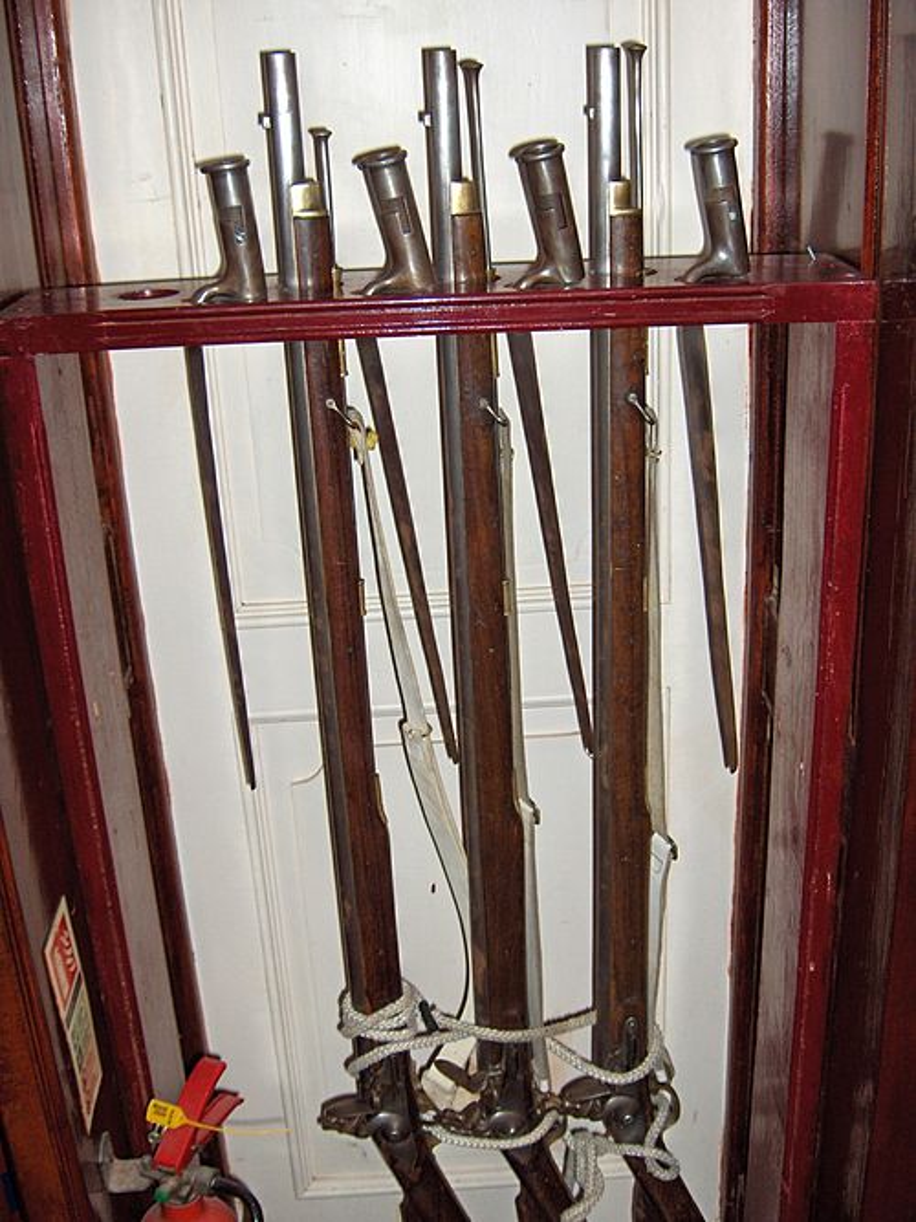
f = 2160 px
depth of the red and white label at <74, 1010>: 173 cm.
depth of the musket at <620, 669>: 176 cm.
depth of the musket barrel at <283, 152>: 164 cm.
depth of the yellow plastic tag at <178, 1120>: 182 cm.
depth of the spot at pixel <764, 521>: 187 cm.
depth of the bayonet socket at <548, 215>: 162 cm.
